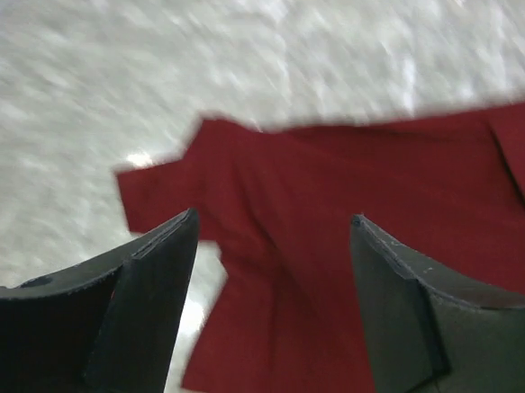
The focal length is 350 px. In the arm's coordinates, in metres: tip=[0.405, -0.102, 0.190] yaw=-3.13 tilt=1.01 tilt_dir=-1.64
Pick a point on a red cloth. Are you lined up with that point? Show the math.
Red cloth: at (473, 188)
Going straight down, the gripper lands at: (255, 222)
Offset right in the picture ≈ 0.208 m
Offset up in the picture ≈ 0.036 m
Picture right, in the arm's axes = (cos(yaw), sin(yaw)) = (cos(-3.13), sin(-3.13)) = (-1.000, -0.012)
Picture up, in the arm's axes = (-sin(yaw), cos(yaw)) = (0.012, -1.000)
Move = offset right × picture right + offset up × picture up = 0.208 × (-1.000, -0.012) + 0.036 × (0.012, -1.000) = (-0.208, -0.038) m
New position = tip + move = (0.405, -0.102) + (-0.208, -0.038) = (0.197, -0.140) m
Distance to move = √((-0.208)² + (-0.038)²) = 0.211 m
Lined up (within 0.02 m)? 0.211 ≥ 0.02, so no
